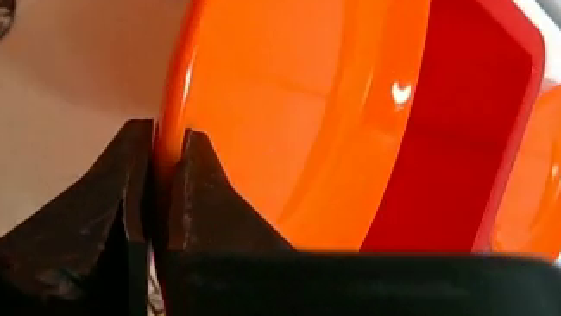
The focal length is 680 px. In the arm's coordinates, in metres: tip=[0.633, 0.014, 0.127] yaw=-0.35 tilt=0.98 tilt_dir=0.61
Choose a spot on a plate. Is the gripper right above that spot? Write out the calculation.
Plate: at (49, 49)
Where the gripper would land: (25, 97)
Gap right in the picture ≈ 0.007 m
Gap up in the picture ≈ 0.013 m
Picture right, in the arm's axes = (cos(yaw), sin(yaw)) = (cos(-0.35), sin(-0.35)) = (0.939, -0.343)
Picture up, in the arm's axes = (-sin(yaw), cos(yaw)) = (0.343, 0.939)
Move = gap right · picture right + gap up · picture up = 0.007 · (0.939, -0.343) + 0.013 · (0.343, 0.939) = (0.011, 0.010) m
Target = tip + move = (0.633, 0.014) + (0.011, 0.010) = (0.644, 0.024) m
Distance to move = √(0.011² + 0.010²) = 0.015 m
Lined up (within 0.02 m)? 0.015 < 0.02, so yes
